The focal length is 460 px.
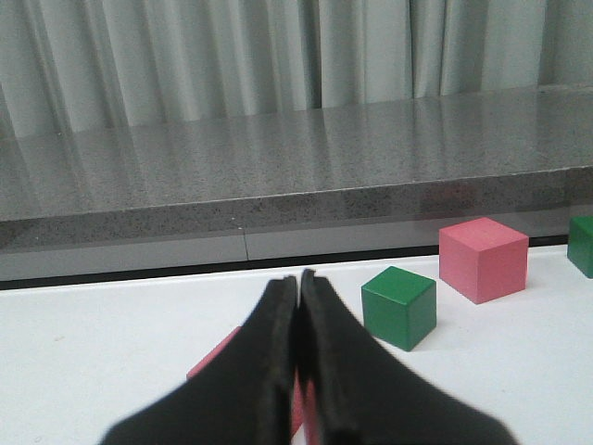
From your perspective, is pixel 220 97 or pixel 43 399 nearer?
pixel 43 399

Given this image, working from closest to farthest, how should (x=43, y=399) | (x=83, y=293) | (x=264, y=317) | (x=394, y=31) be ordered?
(x=264, y=317) → (x=43, y=399) → (x=83, y=293) → (x=394, y=31)

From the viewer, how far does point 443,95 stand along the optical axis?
1066 mm

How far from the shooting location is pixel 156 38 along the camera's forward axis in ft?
3.516

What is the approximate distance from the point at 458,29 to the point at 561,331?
81.7cm

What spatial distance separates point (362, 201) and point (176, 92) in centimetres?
72.1

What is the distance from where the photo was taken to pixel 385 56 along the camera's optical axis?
1041 mm

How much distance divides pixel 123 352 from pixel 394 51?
858 millimetres

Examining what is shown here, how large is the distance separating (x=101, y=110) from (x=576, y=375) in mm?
1118

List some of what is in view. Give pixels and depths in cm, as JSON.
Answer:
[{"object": "green cube", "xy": [399, 307], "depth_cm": 38.3}, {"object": "pink cube", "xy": [483, 259], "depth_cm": 43.1}]

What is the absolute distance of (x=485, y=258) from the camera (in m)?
0.432

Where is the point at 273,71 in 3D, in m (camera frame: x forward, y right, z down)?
(1.086, -0.055, -0.313)

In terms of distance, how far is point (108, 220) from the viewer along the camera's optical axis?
55.8 cm

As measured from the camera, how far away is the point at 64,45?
106.5cm

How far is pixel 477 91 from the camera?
1.102 meters

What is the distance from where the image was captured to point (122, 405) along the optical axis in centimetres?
37.9

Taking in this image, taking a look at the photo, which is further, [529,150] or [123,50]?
[123,50]

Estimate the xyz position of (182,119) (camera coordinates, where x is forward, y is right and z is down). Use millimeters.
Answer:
(1118, -281, -207)
